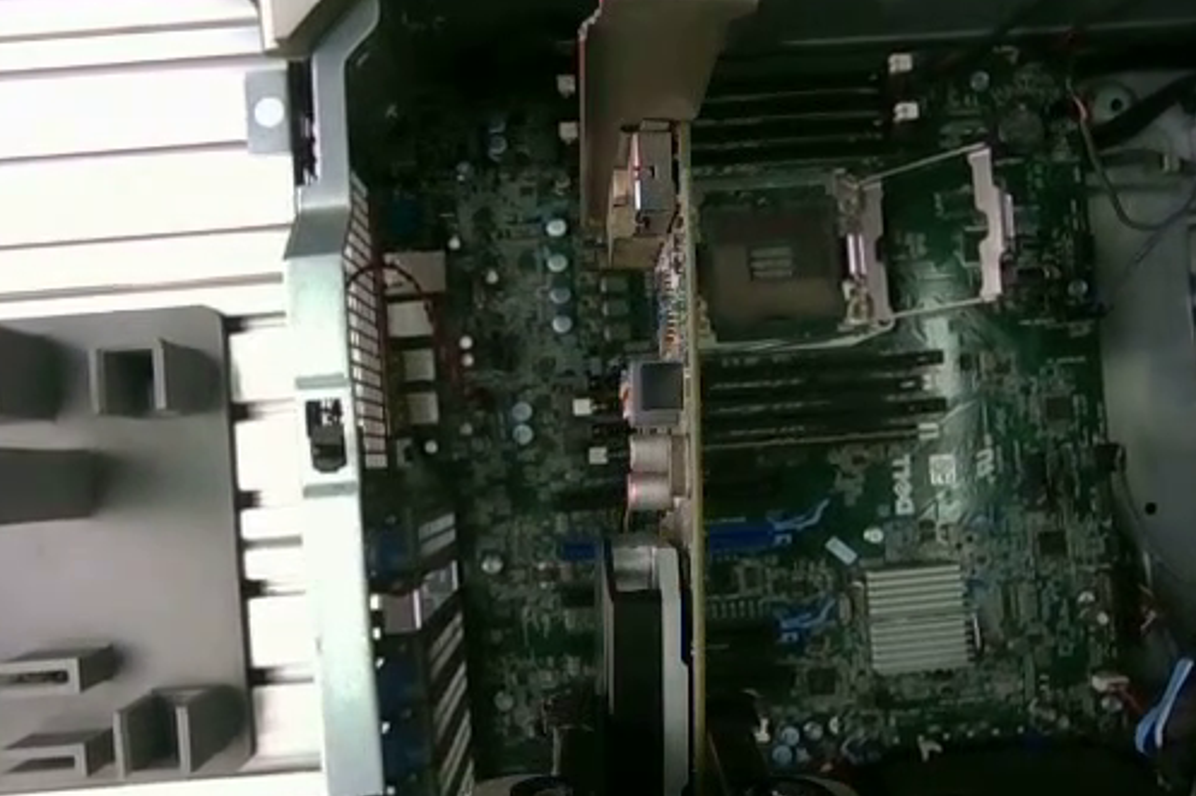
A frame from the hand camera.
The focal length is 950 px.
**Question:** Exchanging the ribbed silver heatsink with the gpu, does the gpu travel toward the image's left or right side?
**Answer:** Right.

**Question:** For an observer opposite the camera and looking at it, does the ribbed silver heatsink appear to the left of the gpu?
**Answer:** Yes.

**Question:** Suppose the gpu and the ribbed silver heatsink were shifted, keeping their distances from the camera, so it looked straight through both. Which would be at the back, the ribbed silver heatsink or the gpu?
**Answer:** The ribbed silver heatsink.

